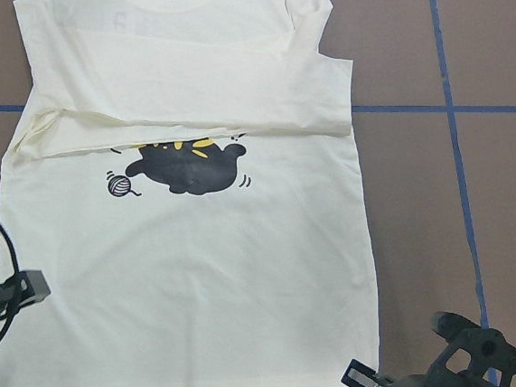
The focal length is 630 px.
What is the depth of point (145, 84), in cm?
90.4
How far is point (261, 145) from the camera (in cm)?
87.7
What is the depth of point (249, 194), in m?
0.85
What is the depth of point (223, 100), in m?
0.90
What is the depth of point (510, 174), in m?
0.87
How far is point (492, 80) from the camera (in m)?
0.93
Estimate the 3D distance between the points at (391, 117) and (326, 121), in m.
0.10
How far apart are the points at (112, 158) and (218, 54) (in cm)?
22.3
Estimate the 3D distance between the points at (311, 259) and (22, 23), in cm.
54.2
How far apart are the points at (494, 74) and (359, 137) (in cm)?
23.4
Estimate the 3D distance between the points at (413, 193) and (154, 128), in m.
0.37
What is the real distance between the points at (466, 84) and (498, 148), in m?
0.10
